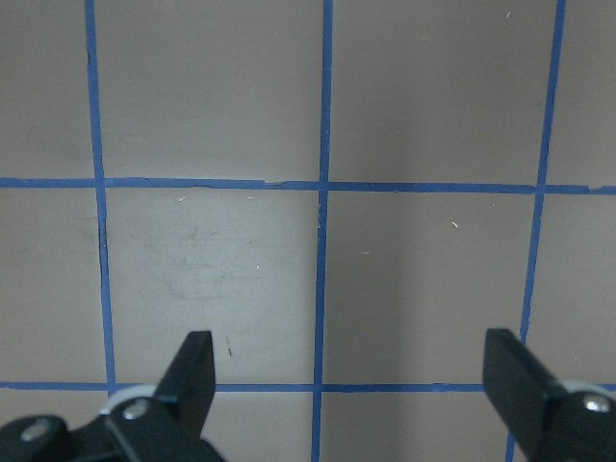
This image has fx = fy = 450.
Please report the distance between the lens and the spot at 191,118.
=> 471 millimetres
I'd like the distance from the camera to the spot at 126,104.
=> 466 millimetres
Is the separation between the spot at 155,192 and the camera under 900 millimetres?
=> yes
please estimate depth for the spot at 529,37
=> 466 millimetres
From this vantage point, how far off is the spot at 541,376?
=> 112 millimetres
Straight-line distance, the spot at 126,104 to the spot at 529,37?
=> 424 millimetres
